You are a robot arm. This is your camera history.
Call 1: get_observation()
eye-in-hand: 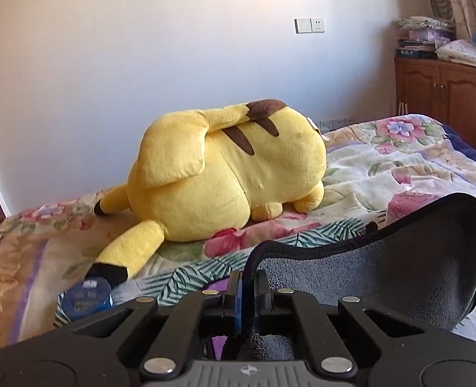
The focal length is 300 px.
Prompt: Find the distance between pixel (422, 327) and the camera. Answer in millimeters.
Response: approx. 67 mm

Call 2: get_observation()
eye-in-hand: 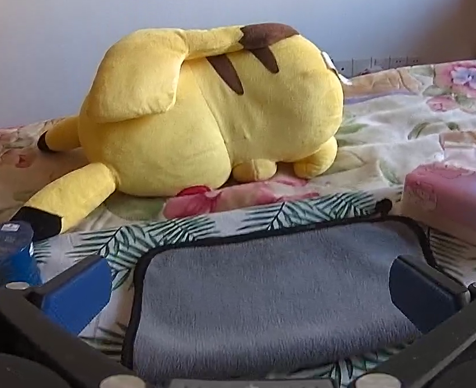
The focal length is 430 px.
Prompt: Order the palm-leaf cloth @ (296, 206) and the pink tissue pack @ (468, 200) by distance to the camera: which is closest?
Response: the pink tissue pack

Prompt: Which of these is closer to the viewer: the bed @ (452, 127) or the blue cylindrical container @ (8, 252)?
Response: the blue cylindrical container

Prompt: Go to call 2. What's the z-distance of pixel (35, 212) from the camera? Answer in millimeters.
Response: approx. 471 mm

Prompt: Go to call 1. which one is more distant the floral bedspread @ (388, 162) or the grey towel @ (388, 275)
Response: the floral bedspread

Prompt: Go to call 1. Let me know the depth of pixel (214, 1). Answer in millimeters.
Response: approx. 1234 mm

